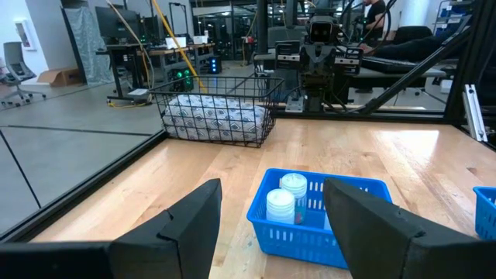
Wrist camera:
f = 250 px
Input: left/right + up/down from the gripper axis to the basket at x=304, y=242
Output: 45 millimetres to the right and 129 millimetres down
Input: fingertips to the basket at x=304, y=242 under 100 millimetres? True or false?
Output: False
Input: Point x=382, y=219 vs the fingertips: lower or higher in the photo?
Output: Lower
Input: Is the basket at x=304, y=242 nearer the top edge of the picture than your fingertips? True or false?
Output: False
